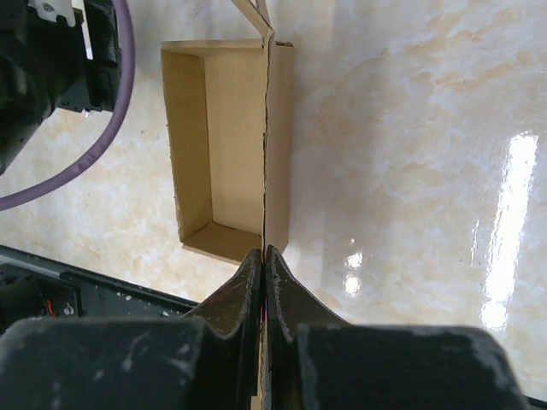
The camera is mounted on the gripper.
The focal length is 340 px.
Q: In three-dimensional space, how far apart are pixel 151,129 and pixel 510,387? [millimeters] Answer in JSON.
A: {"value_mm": 398}
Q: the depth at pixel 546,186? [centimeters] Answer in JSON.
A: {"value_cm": 23.7}
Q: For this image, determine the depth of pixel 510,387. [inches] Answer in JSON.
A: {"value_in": 1.2}
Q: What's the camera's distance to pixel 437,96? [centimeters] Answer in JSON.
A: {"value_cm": 25.5}
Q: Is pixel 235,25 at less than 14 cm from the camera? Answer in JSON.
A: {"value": false}
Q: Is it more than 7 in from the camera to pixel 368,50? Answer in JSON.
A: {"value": true}
